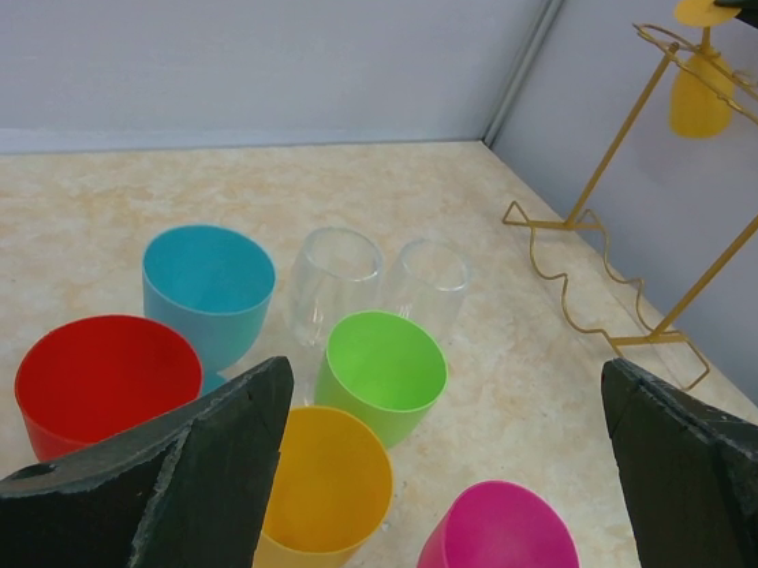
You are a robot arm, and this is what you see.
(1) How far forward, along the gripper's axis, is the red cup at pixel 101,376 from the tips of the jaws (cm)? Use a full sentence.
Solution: Moving straight along its axis, the tool tip reaches the level of the red cup at pixel 101,376 after 8.2 centimetres.
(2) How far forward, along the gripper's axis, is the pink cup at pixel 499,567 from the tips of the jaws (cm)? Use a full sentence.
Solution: Moving straight along its axis, the tool tip reaches the level of the pink cup at pixel 499,567 after 0.8 centimetres.
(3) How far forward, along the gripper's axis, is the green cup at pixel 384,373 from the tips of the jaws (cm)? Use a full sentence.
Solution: Moving straight along its axis, the tool tip reaches the level of the green cup at pixel 384,373 after 13.8 centimetres.
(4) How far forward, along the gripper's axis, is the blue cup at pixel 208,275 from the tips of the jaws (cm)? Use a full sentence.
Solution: Moving straight along its axis, the tool tip reaches the level of the blue cup at pixel 208,275 after 18.6 centimetres.
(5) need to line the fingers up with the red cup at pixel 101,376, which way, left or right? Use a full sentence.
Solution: To reach the red cup at pixel 101,376, the hand has to go left.
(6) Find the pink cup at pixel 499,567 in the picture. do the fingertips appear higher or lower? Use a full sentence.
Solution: The fingertips are higher in the picture.
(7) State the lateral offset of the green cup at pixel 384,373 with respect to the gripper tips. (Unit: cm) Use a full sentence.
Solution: The side offset from the fingertips to the green cup at pixel 384,373 works out to 4.8 centimetres to the left.
